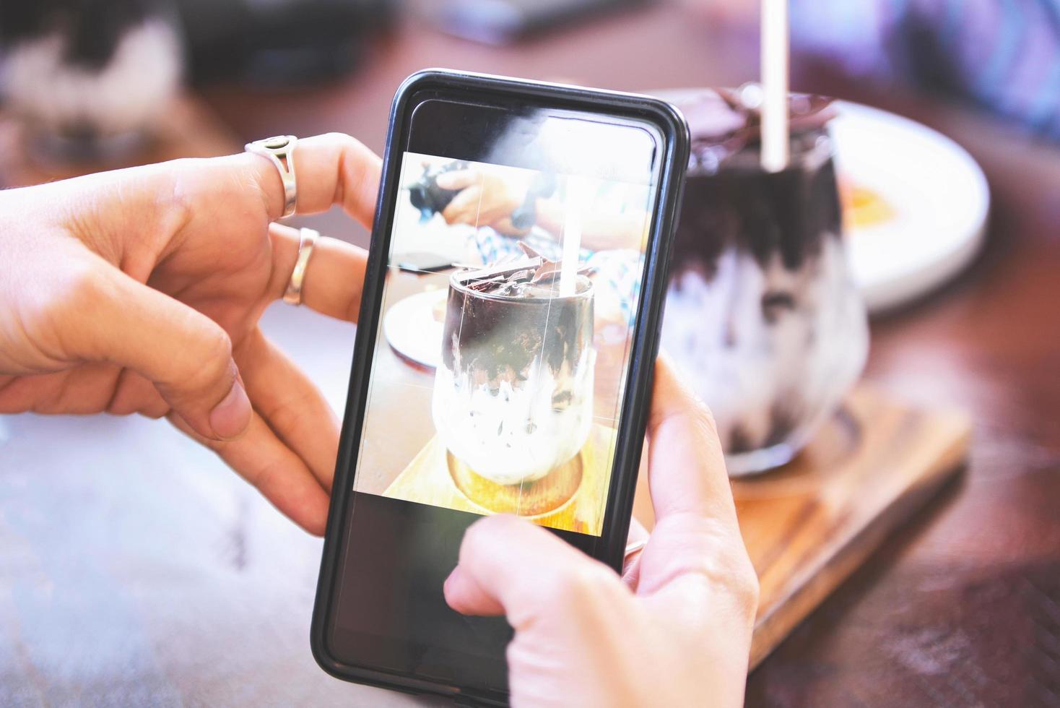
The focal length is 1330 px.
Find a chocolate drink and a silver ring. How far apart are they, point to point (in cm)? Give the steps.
Chocolate drink: at (761, 282), depth ≈ 33.3 cm
Silver ring: at (282, 165), depth ≈ 33.2 cm
Offset across the image ≈ 12.4 cm
Depth offset = 33.3 - 33.2 = 0.1 cm
Straight-line distance = √(offset across the image² + depth offset²) = √(12.4² + 0.1²) = 12.4 cm
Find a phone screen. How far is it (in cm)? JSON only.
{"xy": [489, 365], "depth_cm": 29.7}
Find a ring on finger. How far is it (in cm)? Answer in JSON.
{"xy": [300, 265], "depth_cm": 35.5}
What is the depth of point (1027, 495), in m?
0.360
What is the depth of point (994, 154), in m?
0.512
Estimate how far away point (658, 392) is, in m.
0.301
